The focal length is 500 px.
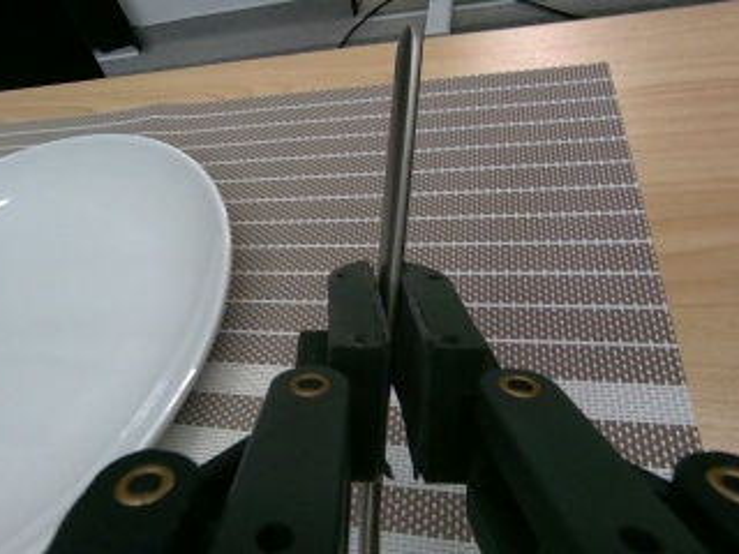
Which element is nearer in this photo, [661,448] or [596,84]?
[661,448]

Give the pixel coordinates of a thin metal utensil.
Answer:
[400, 162]

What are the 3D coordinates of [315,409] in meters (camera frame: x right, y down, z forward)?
(-0.007, 0.017, 0.065)

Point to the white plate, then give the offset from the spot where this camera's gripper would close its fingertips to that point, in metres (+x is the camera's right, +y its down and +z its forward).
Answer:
(1, 322), offset (-0.151, 0.012, 0.080)

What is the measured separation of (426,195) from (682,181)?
0.291ft

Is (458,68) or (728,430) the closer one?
(728,430)

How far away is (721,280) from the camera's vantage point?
15.6 centimetres

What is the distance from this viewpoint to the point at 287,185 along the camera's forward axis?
0.21 m

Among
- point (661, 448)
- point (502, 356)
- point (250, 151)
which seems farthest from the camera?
point (250, 151)

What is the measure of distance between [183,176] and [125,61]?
71.86 inches

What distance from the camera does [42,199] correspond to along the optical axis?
0.23 meters

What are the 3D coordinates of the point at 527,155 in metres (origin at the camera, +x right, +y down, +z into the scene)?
(0.062, -0.047, 0.200)

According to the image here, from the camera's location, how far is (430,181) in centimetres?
20.1

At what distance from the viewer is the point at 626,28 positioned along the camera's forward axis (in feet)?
0.78

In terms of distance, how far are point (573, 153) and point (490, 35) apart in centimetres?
9.4

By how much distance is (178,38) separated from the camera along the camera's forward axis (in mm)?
1685

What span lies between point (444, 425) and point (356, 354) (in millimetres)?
17

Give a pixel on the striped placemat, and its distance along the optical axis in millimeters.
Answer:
(546, 231), 177 millimeters

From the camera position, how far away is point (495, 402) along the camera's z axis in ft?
0.22

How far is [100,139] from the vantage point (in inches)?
9.09
